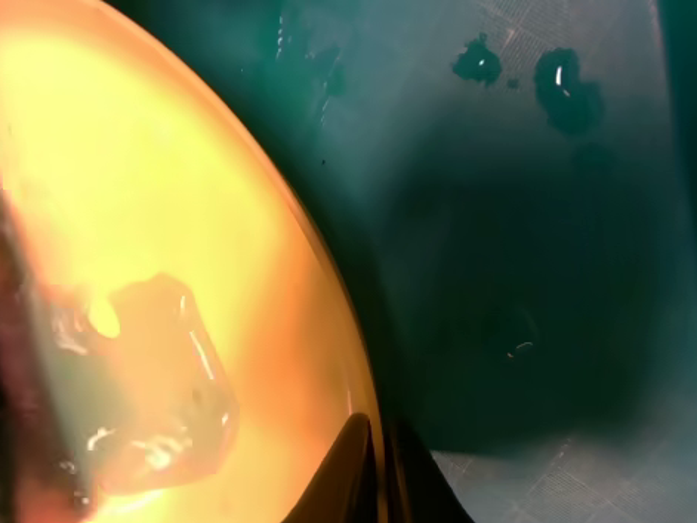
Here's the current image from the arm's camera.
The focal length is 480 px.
- Compared with the jaws, is the plate at [130, 163] on the left or the right?
- Left.
- you need to point at the plate at [130, 163] - up or down in your camera picture?
- Up.
- how far ahead of the gripper tips is the plate at [130, 163] along its axis
- Roughly 2.8 cm.
